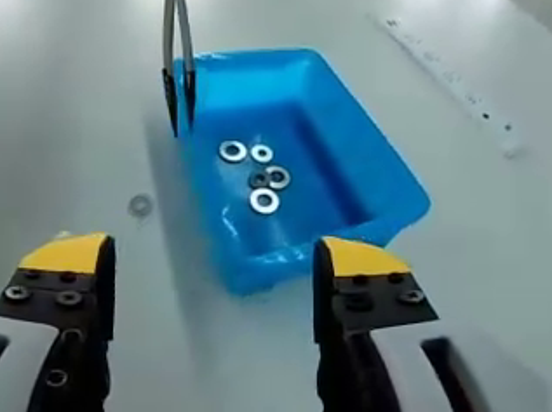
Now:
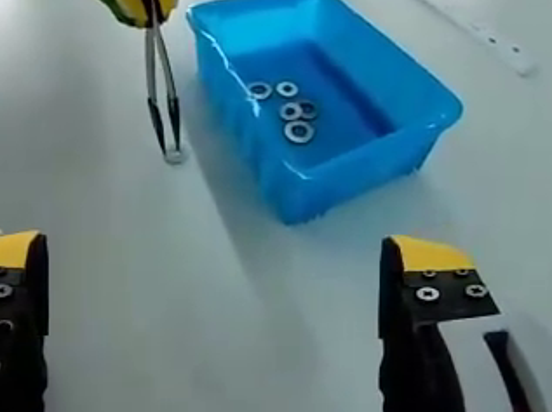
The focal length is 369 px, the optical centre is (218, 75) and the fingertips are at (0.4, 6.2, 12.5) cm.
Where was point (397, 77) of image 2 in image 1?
[372, 159]
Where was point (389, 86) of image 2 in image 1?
[363, 166]
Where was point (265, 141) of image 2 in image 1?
[227, 208]
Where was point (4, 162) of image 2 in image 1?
out of view
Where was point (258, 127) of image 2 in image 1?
[223, 192]
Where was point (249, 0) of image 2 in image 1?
[238, 58]
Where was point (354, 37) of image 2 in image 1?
[338, 108]
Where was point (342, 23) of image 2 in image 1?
[328, 91]
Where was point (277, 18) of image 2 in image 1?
[263, 78]
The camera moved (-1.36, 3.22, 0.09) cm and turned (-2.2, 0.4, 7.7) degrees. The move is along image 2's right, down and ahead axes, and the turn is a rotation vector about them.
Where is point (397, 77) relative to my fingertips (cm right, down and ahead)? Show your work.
Same point in image 1: (372, 159)
Lens distortion: too large to triangulate
Depth by eye ≈ 22.7 cm
Right of the camera ≈ 12.1 cm
Down from the camera ≈ 0.1 cm
Offset = (right, down, depth) - fingertips = (12.1, 0.1, 22.7) - (0.4, 6.2, 12.5) = (11.7, -6.1, 10.2) cm
Is that point where the fingertips would close? no
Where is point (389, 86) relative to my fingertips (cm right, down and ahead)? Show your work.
Same point in image 1: (363, 166)
Lens distortion: too large to triangulate
Depth by eye ≈ 23.6 cm
Right of the camera ≈ 11.8 cm
Down from the camera ≈ 0.7 cm
Offset = (right, down, depth) - fingertips = (11.8, 0.7, 23.6) - (0.4, 6.2, 12.5) = (11.4, -5.5, 11.1) cm
Is that point where the fingertips would close? no
